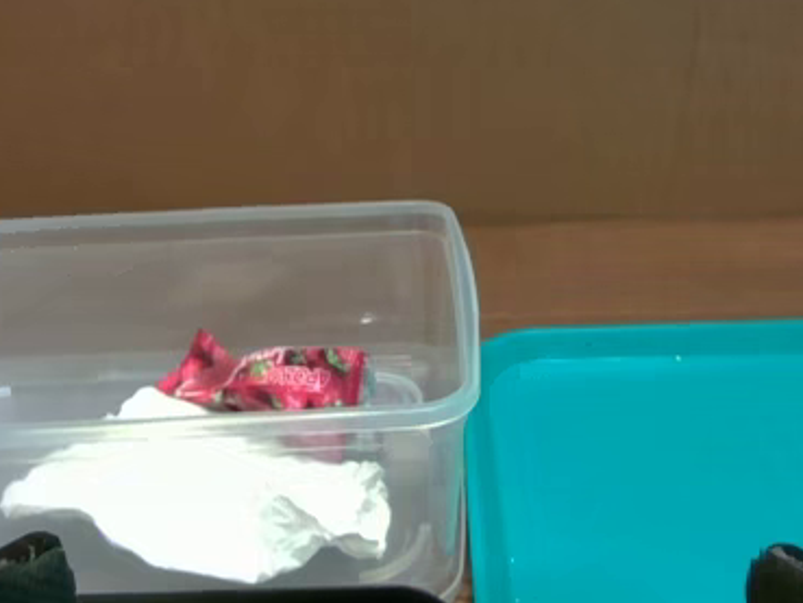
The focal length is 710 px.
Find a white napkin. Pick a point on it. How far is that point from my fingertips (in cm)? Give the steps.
Where the fingertips would meet: at (407, 572), depth ≈ 9.5 cm
White napkin: at (225, 508), depth ≈ 28.6 cm
Ahead = object depth − fingertip depth = 28.6 − 9.5 = 19.1 cm
Right of the fingertips ≈ -7.6 cm
Down from the fingertips ≈ 4.2 cm
Total distance = √(ahead² + right² + down²) = √(19.1² + (-7.6)² + 4.2²) = 21.0 cm
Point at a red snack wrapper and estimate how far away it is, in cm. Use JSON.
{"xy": [283, 377], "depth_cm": 33.2}
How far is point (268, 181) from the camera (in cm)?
60.5
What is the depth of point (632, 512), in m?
0.320
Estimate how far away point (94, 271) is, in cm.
39.4
